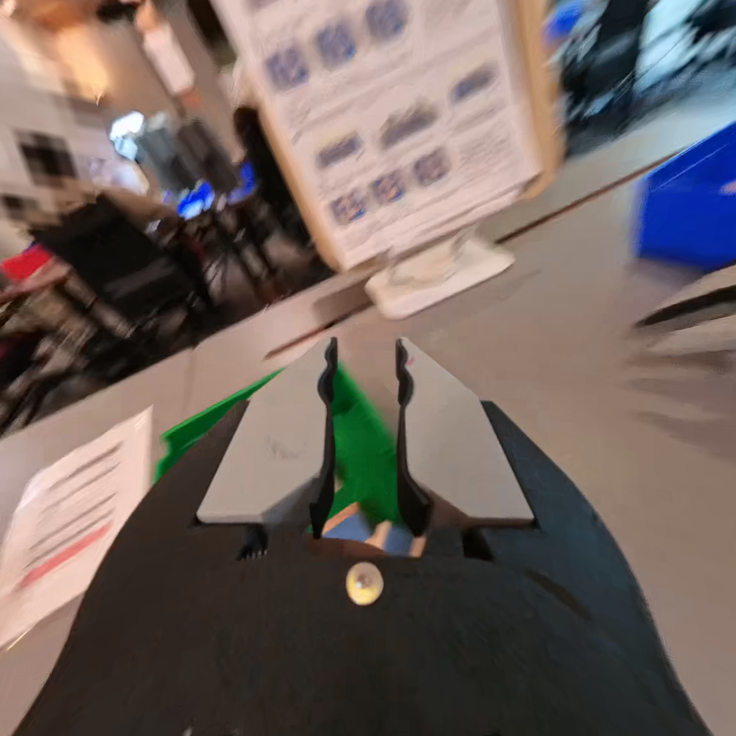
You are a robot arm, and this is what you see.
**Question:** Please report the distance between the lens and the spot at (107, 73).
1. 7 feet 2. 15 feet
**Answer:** 2

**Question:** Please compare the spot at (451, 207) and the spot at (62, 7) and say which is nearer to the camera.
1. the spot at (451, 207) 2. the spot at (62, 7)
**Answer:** 1

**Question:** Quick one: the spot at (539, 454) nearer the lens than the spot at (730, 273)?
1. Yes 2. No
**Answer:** 1

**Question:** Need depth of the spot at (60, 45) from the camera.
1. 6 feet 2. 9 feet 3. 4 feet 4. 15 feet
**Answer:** 4

